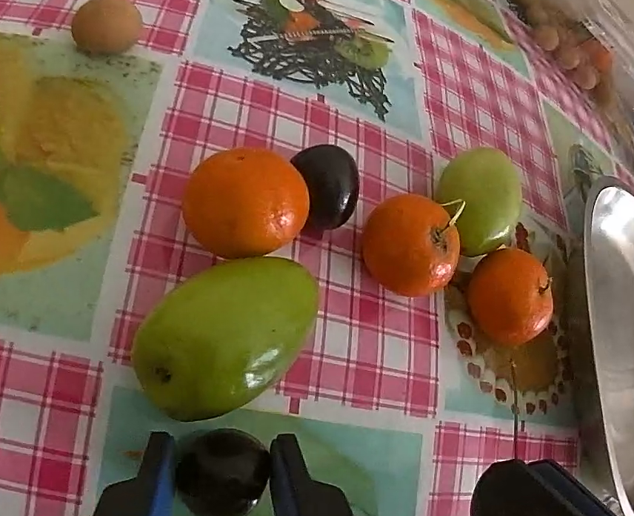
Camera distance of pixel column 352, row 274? Close to 17.1 cm.
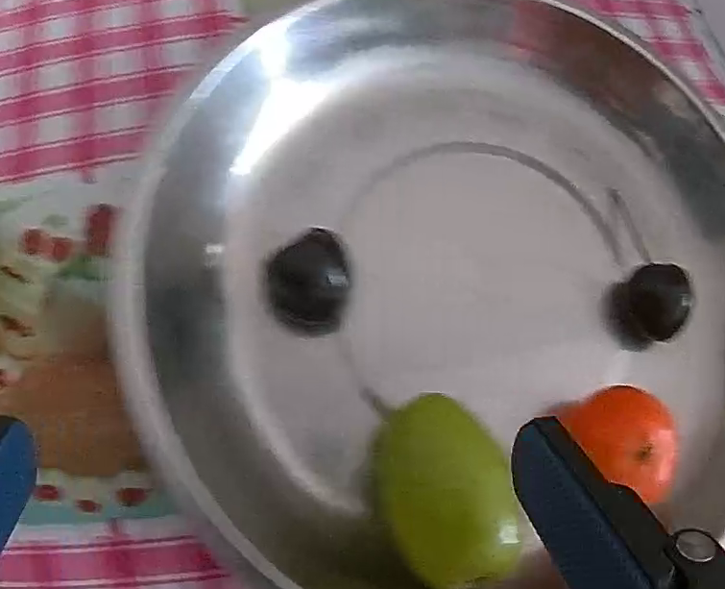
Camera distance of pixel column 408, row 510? Close to 14.6 cm.
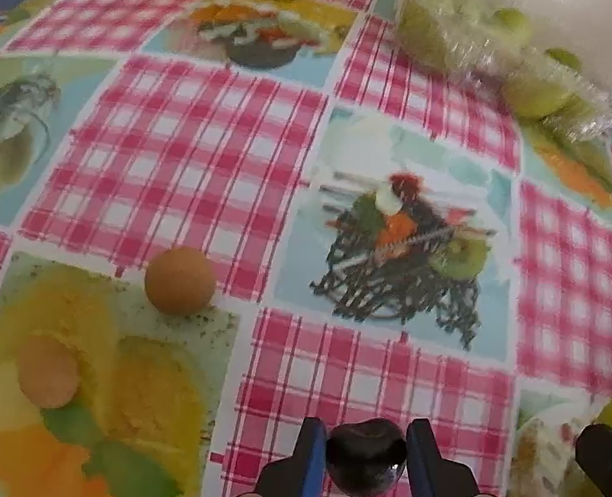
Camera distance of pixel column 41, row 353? Close to 11.5 cm.
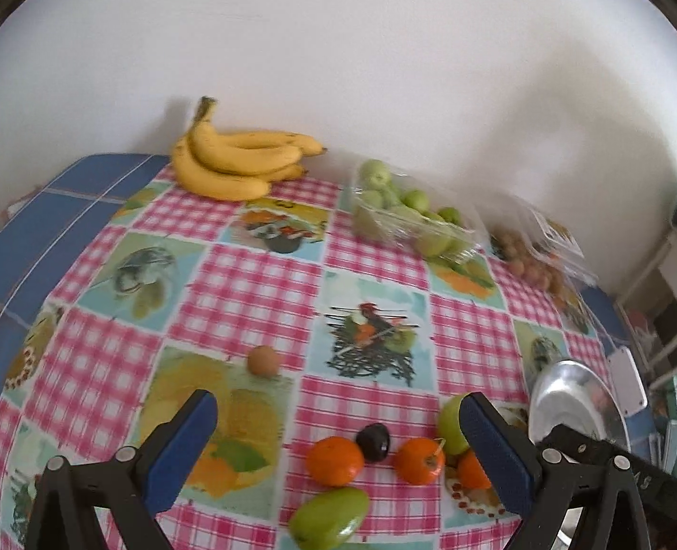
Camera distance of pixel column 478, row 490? Close to 17.5 cm.
